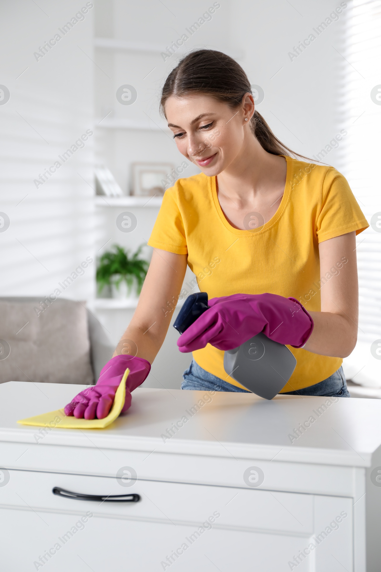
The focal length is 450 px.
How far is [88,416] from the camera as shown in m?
0.73

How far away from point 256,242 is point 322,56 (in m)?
1.78

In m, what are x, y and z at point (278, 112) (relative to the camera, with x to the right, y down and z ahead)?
(0.49, -0.97, 2.53)

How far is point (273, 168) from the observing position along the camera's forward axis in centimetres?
113

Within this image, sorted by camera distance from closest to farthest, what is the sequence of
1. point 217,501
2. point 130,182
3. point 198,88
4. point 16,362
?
1. point 217,501
2. point 198,88
3. point 16,362
4. point 130,182

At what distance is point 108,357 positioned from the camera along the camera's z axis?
241cm

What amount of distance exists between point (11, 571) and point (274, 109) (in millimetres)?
2442

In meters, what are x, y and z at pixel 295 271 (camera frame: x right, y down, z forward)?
(0.24, -0.03, 1.03)

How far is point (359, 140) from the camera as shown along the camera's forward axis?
2176 millimetres

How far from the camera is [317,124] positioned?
2.42 metres

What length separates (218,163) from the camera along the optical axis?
0.98m

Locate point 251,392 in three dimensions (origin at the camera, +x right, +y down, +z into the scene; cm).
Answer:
(13, 24, 101)

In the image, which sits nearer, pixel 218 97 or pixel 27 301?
pixel 218 97

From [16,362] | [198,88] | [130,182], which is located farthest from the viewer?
[130,182]

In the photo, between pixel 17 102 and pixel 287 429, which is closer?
pixel 287 429

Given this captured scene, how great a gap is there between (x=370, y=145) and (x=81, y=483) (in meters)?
1.99

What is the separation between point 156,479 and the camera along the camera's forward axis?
662 millimetres

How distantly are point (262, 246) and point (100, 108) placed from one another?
201 cm

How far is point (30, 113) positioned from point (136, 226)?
87 centimetres

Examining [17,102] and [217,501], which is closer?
[217,501]

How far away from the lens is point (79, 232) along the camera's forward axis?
2674 millimetres

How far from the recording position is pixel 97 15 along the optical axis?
2635mm

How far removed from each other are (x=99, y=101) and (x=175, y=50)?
1.77 ft
